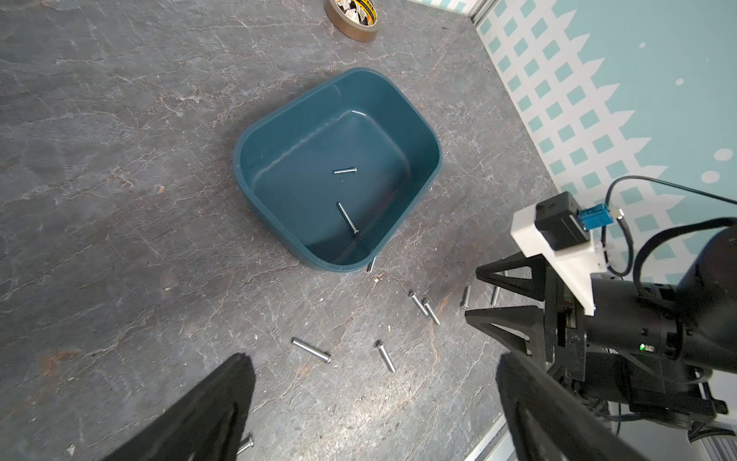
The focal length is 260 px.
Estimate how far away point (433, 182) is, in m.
0.414
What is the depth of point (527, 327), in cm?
23.6
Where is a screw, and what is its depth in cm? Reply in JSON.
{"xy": [380, 344], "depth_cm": 28.7}
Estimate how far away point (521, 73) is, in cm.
66.8
